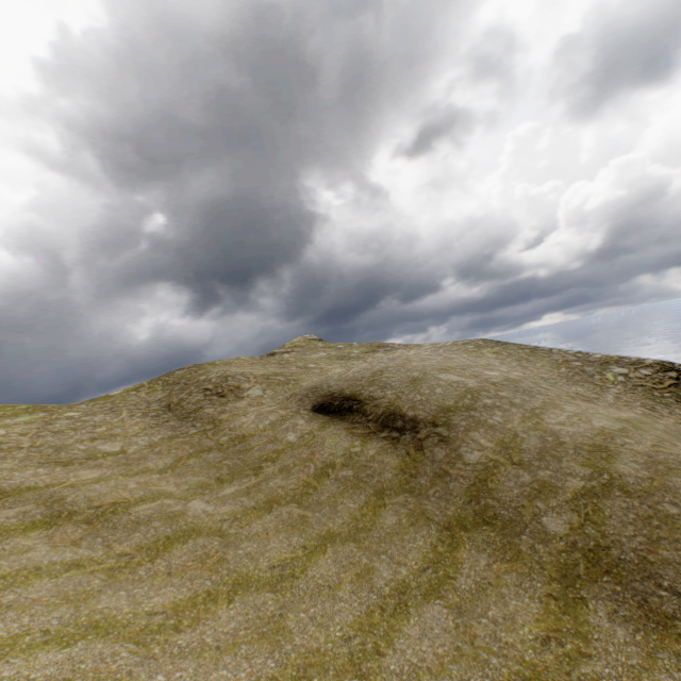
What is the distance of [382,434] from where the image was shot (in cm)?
1708

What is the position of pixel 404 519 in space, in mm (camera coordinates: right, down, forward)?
(2229, 6208, 11789)

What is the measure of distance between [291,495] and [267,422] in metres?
7.41

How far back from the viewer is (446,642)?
7730mm

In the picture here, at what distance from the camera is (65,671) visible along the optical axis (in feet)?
19.2

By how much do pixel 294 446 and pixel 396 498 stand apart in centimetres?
652

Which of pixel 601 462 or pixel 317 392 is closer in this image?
pixel 601 462

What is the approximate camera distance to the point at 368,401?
65.5ft

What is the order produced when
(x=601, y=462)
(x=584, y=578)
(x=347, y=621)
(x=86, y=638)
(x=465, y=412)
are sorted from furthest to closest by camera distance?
(x=465, y=412) > (x=601, y=462) > (x=584, y=578) > (x=347, y=621) > (x=86, y=638)

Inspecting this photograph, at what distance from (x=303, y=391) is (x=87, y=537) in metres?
15.6

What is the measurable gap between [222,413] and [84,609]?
602 inches

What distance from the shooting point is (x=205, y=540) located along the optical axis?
10.9m

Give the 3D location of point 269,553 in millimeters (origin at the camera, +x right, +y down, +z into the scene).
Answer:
(-2171, 6545, 10445)

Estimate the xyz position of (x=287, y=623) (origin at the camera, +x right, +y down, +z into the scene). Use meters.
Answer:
(-1.24, 6.67, 8.04)

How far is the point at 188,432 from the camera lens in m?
20.1

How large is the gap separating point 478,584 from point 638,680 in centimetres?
327

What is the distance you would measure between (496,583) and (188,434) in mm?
16861

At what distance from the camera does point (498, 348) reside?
115ft

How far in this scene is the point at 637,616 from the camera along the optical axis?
7.75m

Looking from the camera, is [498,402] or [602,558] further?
[498,402]

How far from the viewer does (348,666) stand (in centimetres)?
702

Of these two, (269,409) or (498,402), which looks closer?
(498,402)

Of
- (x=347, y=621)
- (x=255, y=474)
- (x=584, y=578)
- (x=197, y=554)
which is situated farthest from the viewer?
(x=255, y=474)
